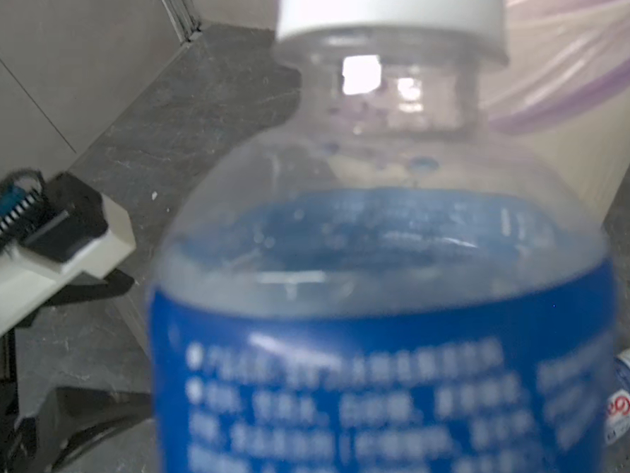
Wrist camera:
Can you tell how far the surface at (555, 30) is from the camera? Depth: 6.6 inches.
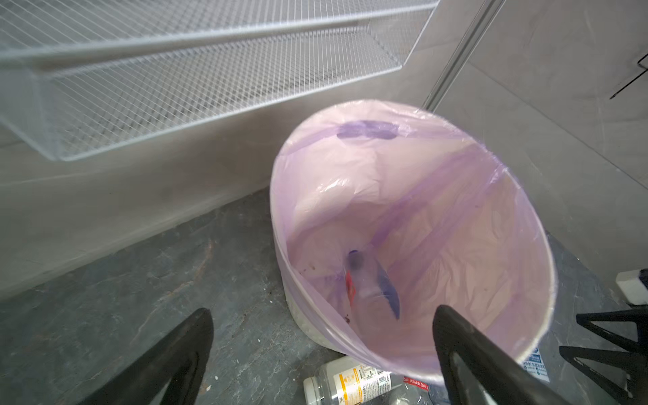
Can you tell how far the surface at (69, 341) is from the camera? Depth: 13.4 inches.
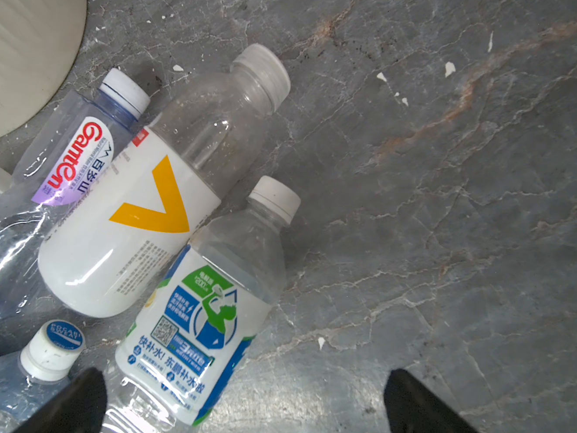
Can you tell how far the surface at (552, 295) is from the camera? Depth: 8.5 inches.
